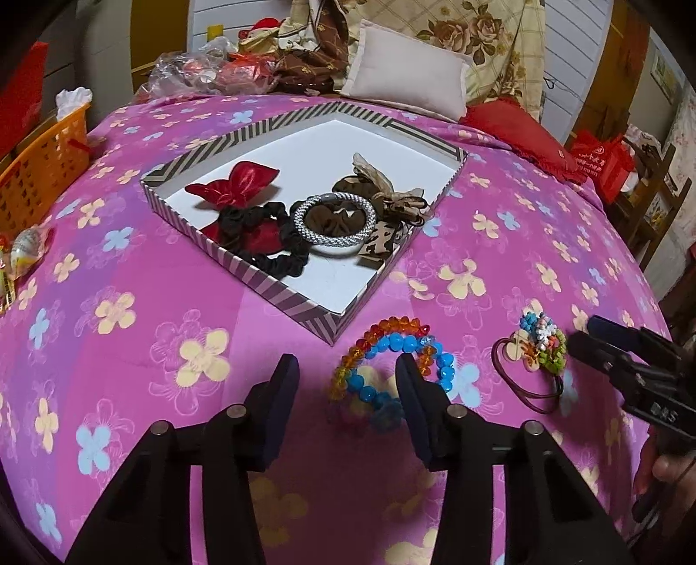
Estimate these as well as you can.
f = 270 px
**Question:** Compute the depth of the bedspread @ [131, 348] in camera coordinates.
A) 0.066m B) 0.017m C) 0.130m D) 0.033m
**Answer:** C

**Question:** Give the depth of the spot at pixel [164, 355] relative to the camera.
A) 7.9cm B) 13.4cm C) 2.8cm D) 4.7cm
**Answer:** B

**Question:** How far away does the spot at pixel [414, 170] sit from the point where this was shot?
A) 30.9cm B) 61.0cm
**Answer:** A

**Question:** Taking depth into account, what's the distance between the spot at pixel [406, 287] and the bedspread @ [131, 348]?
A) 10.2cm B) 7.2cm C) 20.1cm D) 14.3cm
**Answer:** C

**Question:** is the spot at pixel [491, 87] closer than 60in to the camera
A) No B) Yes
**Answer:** B

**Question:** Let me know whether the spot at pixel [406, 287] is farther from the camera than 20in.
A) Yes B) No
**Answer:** B

